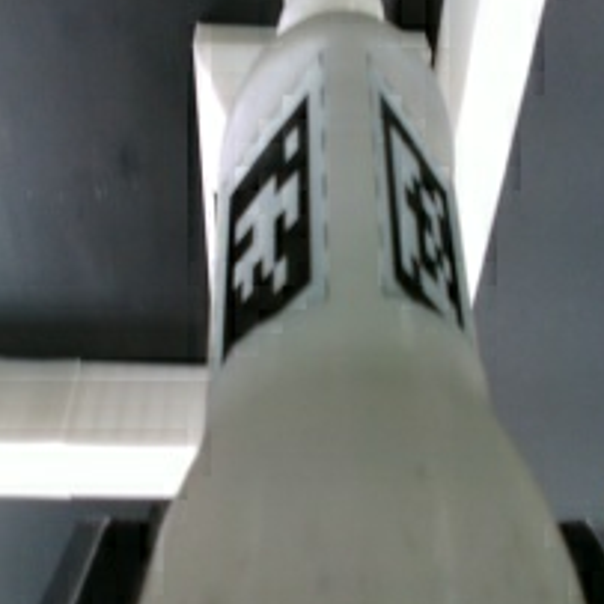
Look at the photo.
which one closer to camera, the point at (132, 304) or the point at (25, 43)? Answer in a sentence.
Pretty sure it's the point at (25, 43).
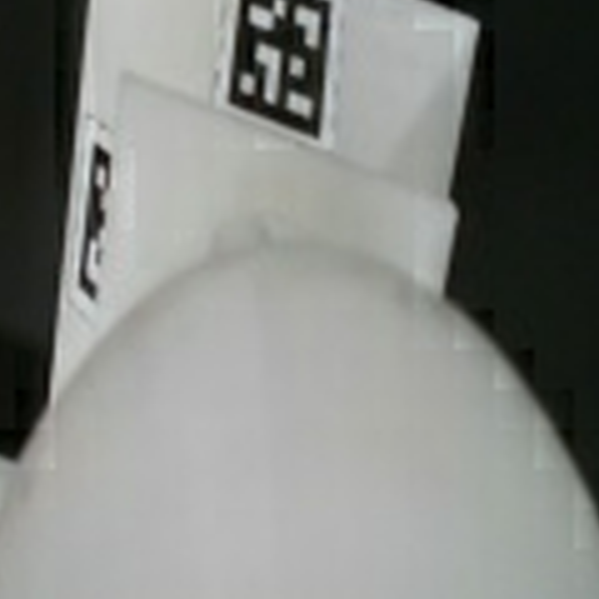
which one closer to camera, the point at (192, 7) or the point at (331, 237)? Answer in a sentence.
Pretty sure it's the point at (331, 237).
